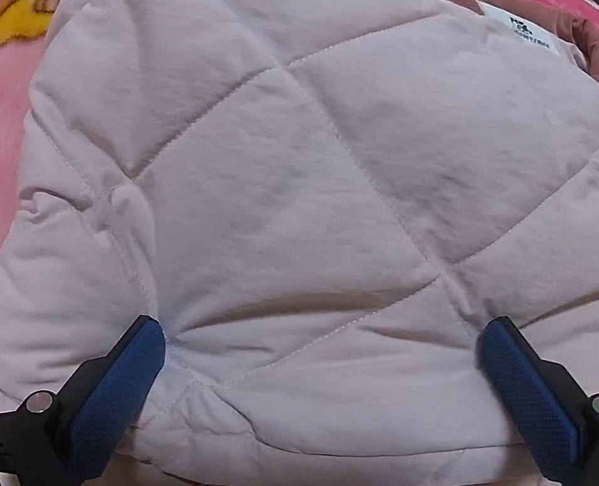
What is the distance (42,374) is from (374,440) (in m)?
0.094

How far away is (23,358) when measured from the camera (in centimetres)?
8.9

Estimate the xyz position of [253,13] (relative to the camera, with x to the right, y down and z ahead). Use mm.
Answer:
(-16, -72, 106)

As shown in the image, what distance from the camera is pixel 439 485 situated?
0.289ft

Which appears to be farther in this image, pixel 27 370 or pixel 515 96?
pixel 515 96

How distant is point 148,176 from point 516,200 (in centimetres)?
11.0

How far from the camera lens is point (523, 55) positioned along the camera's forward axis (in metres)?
0.119

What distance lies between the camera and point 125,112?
0.104 meters

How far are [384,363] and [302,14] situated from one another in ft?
0.349

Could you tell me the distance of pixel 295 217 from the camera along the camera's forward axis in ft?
0.329

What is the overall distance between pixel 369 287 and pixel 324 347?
2.0 cm

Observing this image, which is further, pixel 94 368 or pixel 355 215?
pixel 355 215

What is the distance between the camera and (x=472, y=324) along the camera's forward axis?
10.2 cm

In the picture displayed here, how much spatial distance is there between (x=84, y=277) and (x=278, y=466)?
75 millimetres

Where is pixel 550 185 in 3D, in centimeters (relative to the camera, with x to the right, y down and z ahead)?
(8.1, -1.8, 10.5)

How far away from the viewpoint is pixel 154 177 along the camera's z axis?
10.4cm

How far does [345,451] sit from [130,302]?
7.2cm

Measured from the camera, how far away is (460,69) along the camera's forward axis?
0.357ft

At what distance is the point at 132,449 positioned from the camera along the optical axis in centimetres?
9.2

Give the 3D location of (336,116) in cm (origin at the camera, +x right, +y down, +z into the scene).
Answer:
(1.0, -3.5, 10.3)
